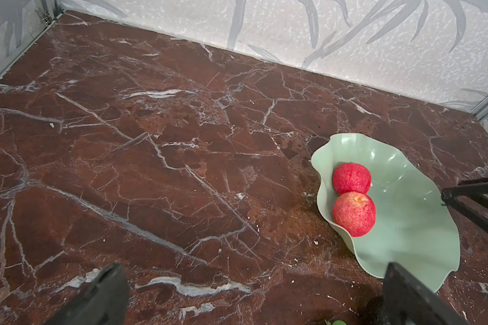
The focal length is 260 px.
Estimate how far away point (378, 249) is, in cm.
38.3
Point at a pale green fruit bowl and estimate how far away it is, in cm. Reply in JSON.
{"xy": [413, 235], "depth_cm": 39.5}
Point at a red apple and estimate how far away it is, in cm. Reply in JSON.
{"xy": [354, 208], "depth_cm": 36.0}
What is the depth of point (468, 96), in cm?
79.7
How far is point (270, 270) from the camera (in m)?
0.32
